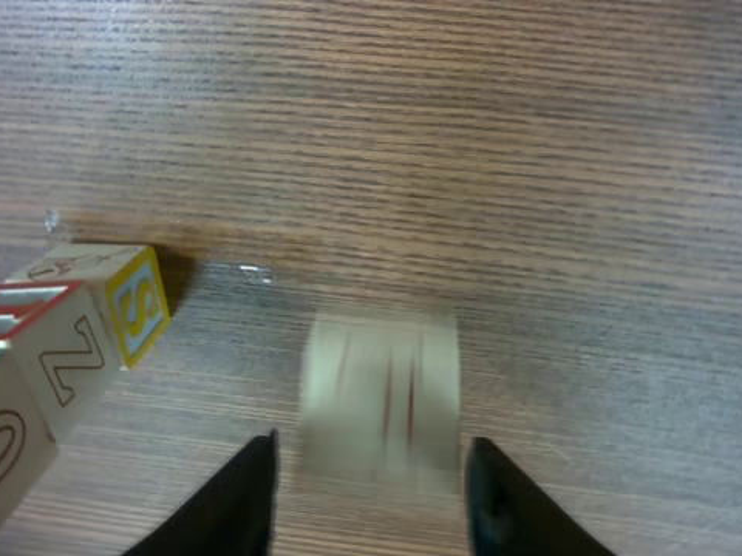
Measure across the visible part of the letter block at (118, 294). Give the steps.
Physical size ~ 4.1 cm
Edge pixels: (56, 247), (164, 328)
Apparent size = sqrt((164 - 56)**2 + (328 - 247)**2) = 135 px
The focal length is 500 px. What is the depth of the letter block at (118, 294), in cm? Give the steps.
Distance from the camera = focal length * physical size / apparent size = 500 * 4.1 / 135 = 15.2 cm
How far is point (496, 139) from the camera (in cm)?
13.9
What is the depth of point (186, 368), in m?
0.183
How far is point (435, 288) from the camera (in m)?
0.160
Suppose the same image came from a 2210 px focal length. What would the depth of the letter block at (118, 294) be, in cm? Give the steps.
Distance from the camera = focal length * physical size / apparent size = 2210 * 4.1 / 135 = 67.1 cm
